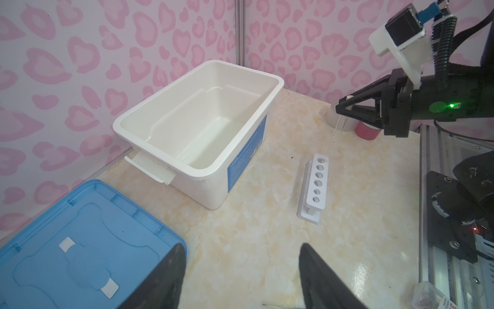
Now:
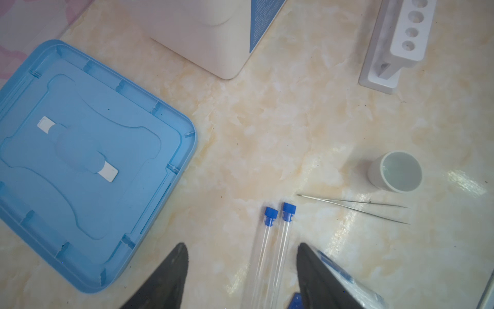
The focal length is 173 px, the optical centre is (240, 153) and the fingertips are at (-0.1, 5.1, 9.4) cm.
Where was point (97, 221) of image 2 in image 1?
out of view
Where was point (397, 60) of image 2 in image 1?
[312, 207]
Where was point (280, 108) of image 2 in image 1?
[248, 231]
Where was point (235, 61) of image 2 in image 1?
[218, 198]
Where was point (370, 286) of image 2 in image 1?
out of view
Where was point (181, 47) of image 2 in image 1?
[183, 187]
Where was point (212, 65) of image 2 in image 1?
[203, 200]
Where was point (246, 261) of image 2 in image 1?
out of view
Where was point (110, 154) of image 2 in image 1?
[115, 271]
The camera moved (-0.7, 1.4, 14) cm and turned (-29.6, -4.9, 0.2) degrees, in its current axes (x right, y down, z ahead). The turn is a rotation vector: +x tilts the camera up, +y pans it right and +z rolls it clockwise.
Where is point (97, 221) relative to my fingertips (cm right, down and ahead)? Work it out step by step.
Same point in image 1: out of view, so can't triangulate
Depth: about 23.8 cm
Right of the camera: about -19.6 cm
Down from the camera: about 8.8 cm
From the fingertips = (right, down, depth) - fingertips = (-19.6, 8.8, 23.8) - (-0.1, 5.1, 9.4) = (-19.5, 3.7, 14.4) cm
Between the fingers? no
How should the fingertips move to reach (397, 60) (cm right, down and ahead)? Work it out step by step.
Same point in image 1: (312, 207)
Lens distortion: small
With the camera's turn undone = (312, 207) rotated by (29.6, 4.9, -0.2) degrees = (328, 115)
Shift in x = 328 - 397 = -69 px
Pixels from centre = 328 - 240 = 88 px
Depth = (focal length * move right - pixels from centre * move ahead) / shift = (173 * (-0.7) - 88 * 14) / (-69) = (-121.1 - 1232) / (-69) = -1353.1 / (-69) = 19.6 cm
Right of the camera: about 17.9 cm
Down from the camera: about -10.0 cm
From the fingertips = (right, down, depth) - fingertips = (17.9, -10.0, 19.6) - (-0.1, 5.1, 9.4) = (18.0, -15.1, 10.2) cm
Between the fingers? no
